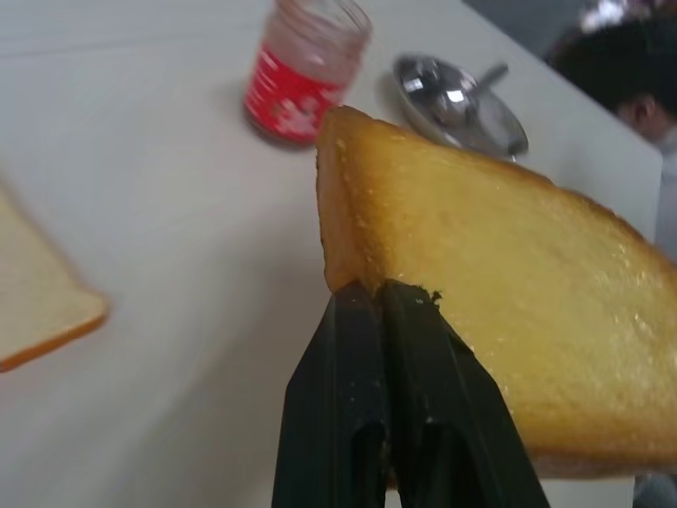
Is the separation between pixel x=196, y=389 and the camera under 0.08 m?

nope

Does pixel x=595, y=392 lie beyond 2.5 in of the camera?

yep

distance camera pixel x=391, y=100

368 mm

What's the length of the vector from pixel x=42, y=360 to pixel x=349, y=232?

119 mm

